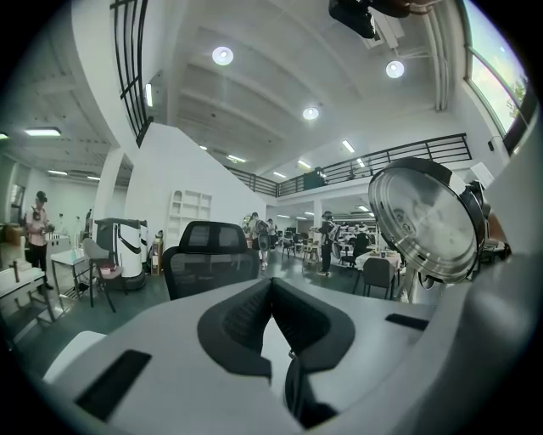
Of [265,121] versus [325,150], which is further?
[325,150]

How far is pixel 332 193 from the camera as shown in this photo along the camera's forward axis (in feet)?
16.330

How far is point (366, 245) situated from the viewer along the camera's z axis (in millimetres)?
3557

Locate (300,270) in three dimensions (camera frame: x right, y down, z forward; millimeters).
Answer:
(1007, 1884, 4009)

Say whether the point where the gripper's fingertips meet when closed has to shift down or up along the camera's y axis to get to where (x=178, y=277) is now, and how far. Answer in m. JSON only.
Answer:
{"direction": "down", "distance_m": 0.278}

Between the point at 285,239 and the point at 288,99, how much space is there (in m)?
6.803

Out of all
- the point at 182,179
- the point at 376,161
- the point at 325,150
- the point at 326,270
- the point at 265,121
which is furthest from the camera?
the point at 325,150

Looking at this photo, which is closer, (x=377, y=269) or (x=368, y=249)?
(x=377, y=269)

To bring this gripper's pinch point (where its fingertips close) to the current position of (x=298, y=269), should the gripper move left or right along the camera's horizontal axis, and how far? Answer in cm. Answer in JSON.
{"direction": "right", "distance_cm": 92.9}

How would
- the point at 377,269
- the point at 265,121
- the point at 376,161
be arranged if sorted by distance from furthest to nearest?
the point at 265,121 → the point at 376,161 → the point at 377,269

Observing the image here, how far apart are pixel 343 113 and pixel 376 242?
5.842 m

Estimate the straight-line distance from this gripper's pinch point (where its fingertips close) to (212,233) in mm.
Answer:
665

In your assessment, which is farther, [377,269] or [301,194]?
[301,194]

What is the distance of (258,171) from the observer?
26.932 feet

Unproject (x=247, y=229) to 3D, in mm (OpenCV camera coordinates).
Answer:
(-769, 527, 4210)

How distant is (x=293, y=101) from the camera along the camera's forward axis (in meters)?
4.743

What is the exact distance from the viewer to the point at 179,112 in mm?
4539

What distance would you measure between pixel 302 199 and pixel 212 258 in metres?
5.921

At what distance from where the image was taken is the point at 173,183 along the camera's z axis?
2.929 meters

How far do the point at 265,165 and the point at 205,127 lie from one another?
4.334 meters

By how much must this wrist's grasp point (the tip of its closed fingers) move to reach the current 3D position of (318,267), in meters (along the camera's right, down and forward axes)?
(1.698, 1.837, 4.103)

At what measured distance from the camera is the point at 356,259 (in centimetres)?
208.1

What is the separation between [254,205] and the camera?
466.2 cm

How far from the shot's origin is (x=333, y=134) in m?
5.762

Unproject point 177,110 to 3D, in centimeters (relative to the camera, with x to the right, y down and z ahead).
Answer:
(-452.6, -504.2, 443.9)

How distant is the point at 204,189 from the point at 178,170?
912 mm

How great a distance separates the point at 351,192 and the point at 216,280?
5136 millimetres
